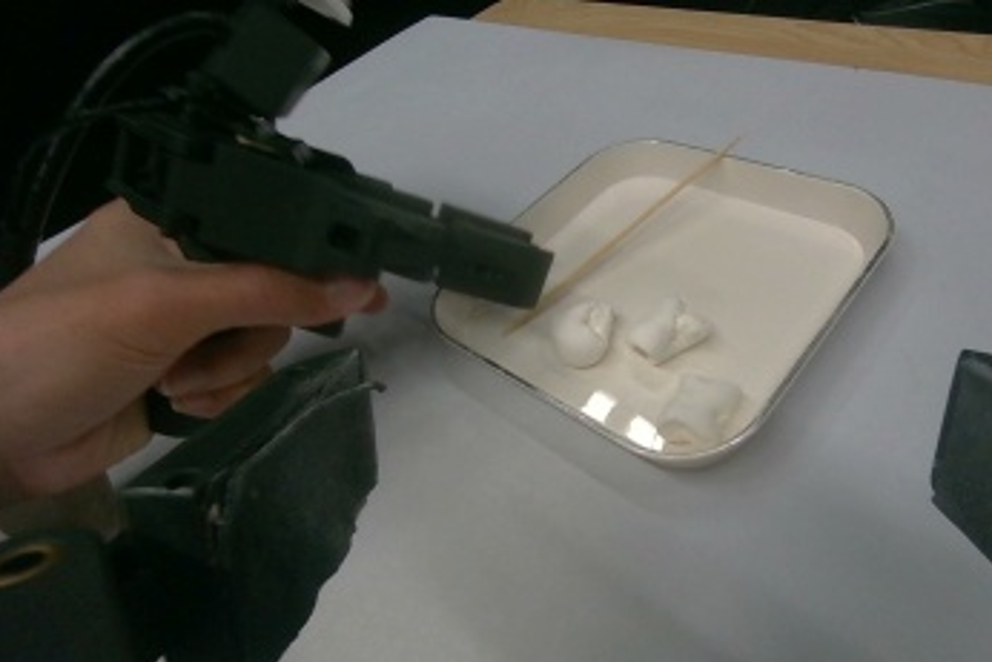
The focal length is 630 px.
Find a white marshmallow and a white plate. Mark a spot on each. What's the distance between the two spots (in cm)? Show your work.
White marshmallow: at (583, 322), depth ≈ 24.2 cm
White plate: at (761, 245), depth ≈ 26.9 cm
Offset in the image plane ≈ 8.4 cm
Depth offset = 26.9 - 24.2 = 2.7 cm
Straight-line distance = √(offset in the image plane² + depth offset²) = √(8.4² + 2.7²) = 8.8 cm
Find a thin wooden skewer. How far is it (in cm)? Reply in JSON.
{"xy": [600, 253], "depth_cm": 28.9}
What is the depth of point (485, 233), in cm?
22.9
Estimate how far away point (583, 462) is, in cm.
21.7
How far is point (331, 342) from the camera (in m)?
0.290
